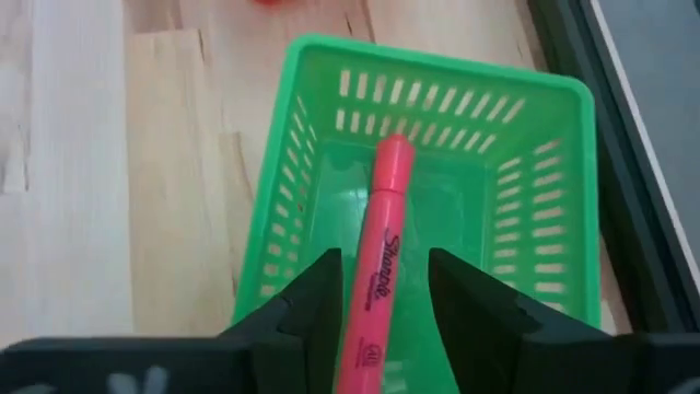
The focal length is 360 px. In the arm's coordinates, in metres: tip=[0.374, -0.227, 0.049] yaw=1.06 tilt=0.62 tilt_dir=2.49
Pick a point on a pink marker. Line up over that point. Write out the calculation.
Pink marker: at (385, 208)
Spot straight below the gripper: (366, 267)
Offset right in the image ≈ 0.008 m
Offset up in the image ≈ 0.024 m
Image right, in the arm's axes = (cos(yaw), sin(yaw)) = (cos(1.06), sin(1.06)) = (0.489, 0.872)
Image up, in the arm's axes = (-sin(yaw), cos(yaw)) = (-0.872, 0.489)
Move = offset right × image right + offset up × image up = 0.008 × (0.489, 0.872) + 0.024 × (-0.872, 0.489) = (-0.017, 0.019) m
Goal = tip + move = (0.374, -0.227) + (-0.017, 0.019) = (0.357, -0.208) m
Length of the move = √((-0.017)² + 0.019²) = 0.025 m
Lined up before moving (within 0.02 m)? 0.025 ≥ 0.02, so no
